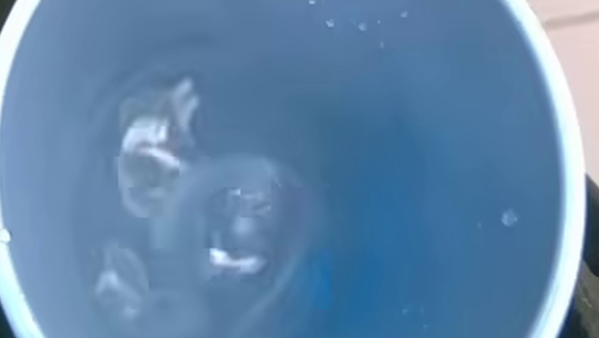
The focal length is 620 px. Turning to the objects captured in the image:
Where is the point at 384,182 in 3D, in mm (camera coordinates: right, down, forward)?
(15, 2, 119)

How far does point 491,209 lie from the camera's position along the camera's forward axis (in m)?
0.094

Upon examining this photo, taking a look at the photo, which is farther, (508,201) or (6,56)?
(508,201)

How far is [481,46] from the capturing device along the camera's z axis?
0.089 m

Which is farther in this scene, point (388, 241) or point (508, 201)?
point (388, 241)

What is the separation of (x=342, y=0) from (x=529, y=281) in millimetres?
49

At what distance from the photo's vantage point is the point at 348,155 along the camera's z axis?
0.125 metres

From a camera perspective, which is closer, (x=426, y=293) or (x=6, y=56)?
(x=6, y=56)

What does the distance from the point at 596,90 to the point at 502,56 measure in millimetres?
403

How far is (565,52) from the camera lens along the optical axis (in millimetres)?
445

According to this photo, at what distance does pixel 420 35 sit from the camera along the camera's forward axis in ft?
0.319

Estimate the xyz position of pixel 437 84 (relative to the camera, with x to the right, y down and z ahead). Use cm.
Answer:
(2.1, -1.3, 10.0)

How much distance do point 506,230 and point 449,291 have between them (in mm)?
14

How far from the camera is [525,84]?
0.277ft

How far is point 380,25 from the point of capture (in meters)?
0.101

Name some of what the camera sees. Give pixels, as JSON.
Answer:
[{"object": "little water", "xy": [193, 190]}]

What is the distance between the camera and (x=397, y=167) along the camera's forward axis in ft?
0.378

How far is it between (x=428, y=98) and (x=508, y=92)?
1.7 centimetres
